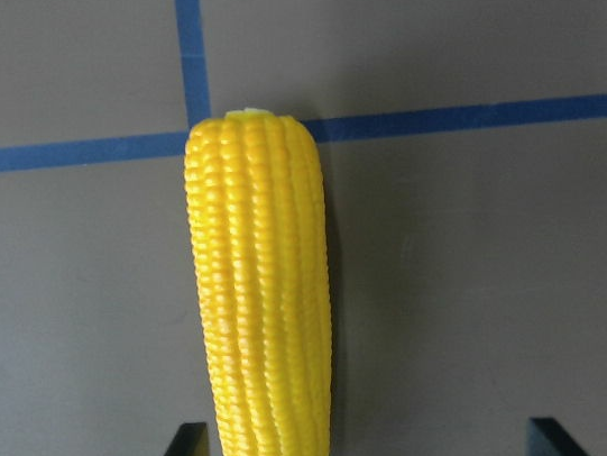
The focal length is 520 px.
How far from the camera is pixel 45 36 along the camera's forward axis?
0.704 ft

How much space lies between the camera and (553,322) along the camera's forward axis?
0.224 m

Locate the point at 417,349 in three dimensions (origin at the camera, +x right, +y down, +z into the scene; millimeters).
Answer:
(50, 54, 225)

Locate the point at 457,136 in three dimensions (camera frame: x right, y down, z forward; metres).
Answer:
(0.065, -0.038, 0.217)

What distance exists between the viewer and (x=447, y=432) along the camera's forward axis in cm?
22.9

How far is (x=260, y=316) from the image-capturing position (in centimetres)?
17.9

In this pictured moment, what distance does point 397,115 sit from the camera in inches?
8.50

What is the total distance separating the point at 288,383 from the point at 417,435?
8.2 cm

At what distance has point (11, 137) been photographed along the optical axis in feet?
0.715

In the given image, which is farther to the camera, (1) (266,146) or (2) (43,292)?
(2) (43,292)

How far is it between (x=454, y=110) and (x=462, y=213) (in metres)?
0.043

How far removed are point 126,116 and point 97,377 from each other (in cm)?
11.2

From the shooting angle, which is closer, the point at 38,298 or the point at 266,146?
the point at 266,146

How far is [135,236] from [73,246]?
0.086 ft

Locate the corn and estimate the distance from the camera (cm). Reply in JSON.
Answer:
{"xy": [259, 311], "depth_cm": 17.9}

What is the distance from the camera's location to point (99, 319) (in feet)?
0.736

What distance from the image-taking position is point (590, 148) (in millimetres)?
217
